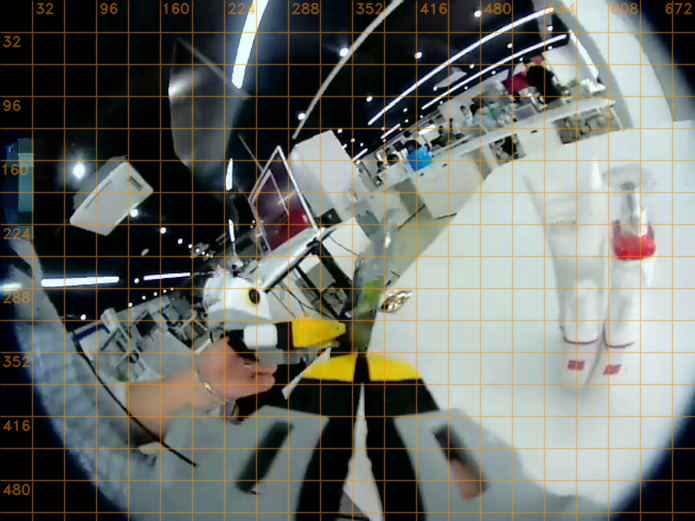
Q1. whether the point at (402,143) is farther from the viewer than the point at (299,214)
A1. yes

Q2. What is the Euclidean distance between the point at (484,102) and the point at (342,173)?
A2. 11.3 ft

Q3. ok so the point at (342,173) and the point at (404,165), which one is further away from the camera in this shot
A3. the point at (342,173)

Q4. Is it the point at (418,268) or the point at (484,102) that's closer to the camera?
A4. the point at (418,268)

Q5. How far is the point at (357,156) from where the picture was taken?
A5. 17.4 ft

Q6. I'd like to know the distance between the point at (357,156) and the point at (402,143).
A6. 3.8 ft

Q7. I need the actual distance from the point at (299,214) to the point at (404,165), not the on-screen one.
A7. 10.1 ft

